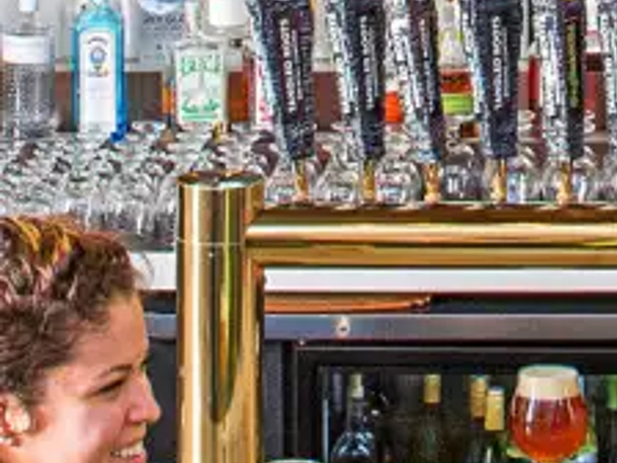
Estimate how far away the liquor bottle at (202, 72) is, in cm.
472.7
